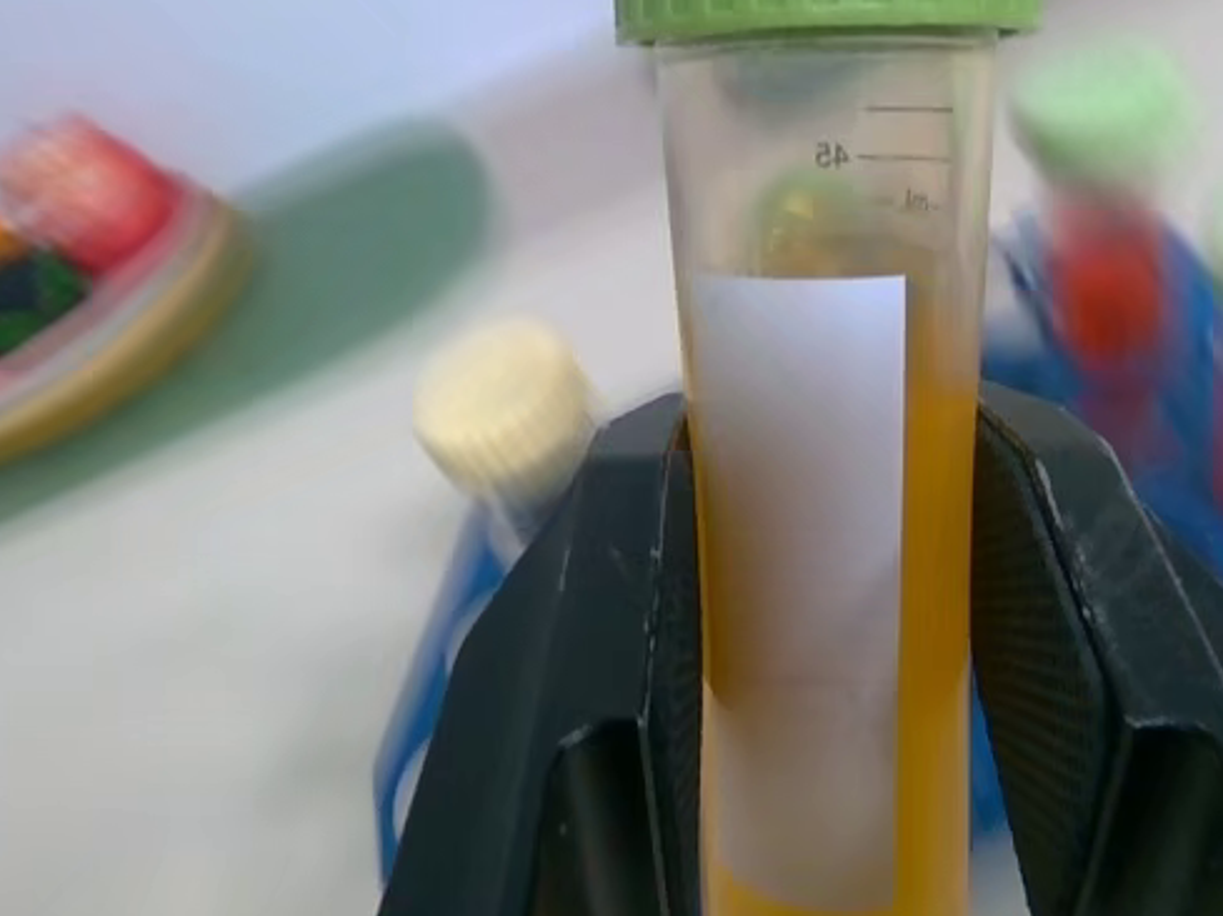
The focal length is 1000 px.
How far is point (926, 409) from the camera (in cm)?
7.7
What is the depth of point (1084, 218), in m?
0.215
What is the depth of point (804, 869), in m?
0.089
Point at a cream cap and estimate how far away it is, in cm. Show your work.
Pixel: (508, 424)
Endpoints: (440, 465), (576, 363)
Span in the image = sqrt((576 - 440)^2 + (465 - 363)^2) = 170 px
Physical span ≈ 3.3 cm
Depth = focal length * physical span / span in the image = 1000 * 3.3 / 170 = 19.4 cm
